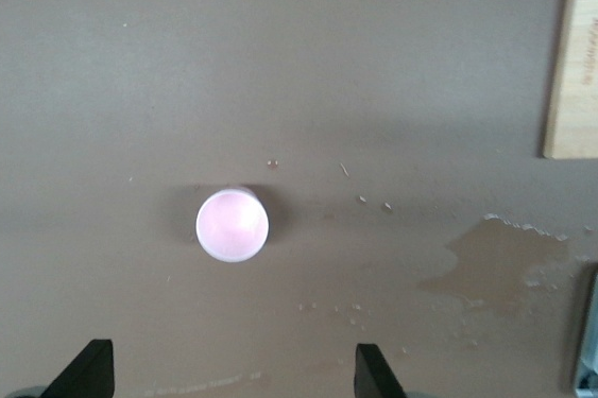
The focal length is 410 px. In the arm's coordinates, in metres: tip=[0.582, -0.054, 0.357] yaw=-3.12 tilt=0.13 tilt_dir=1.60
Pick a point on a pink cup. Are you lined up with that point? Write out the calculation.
Pink cup: at (233, 224)
Where the gripper would land: (251, 210)
Offset right in the picture ≈ -0.020 m
Offset up in the picture ≈ -0.016 m
Picture right, in the arm's axes = (cos(yaw), sin(yaw)) = (cos(-3.12), sin(-3.12)) = (-1.000, -0.022)
Picture up, in the arm's axes = (-sin(yaw), cos(yaw)) = (0.022, -1.000)
Move = offset right × picture right + offset up × picture up = -0.020 × (-1.000, -0.022) + (-0.016) × (0.022, -1.000) = (0.020, 0.016) m
Target = tip + move = (0.582, -0.054) + (0.020, 0.016) = (0.602, -0.038) m
Length of the move = √(0.020² + 0.016²) = 0.026 m
Lined up (within 0.02 m)? 0.026 ≥ 0.02, so no
